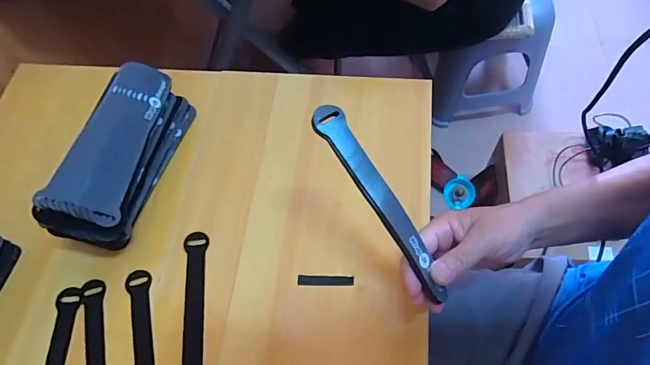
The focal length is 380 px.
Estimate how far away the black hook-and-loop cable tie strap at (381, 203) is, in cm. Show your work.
Edges: (319, 106), (447, 297)
Actual size ≈ 20.0 cm
Size in the image = √((447 − 319)² + (297 − 106)²) = 230 px
Distance = focal length × actual size ÷ size in the image = 380 × 20.0 ÷ 230 = 33.0 cm
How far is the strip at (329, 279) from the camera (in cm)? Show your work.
Edges: (297, 280), (354, 281)
Actual size ≈ 6.3 cm
Size in the image = √((354 − 297)² + (281 − 280)²) = 57 px
Distance = focal length × actual size ÷ size in the image = 380 × 6.3 ÷ 57 = 42.0 cm
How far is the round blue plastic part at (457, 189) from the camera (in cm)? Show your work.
Edges: (459, 174), (459, 210)
Actual size ≈ 7.2 cm
Size in the image = 210 − 174 = 36 px
Distance = focal length × actual size ÷ size in the image = 380 × 7.2 ÷ 36 = 76.0 cm
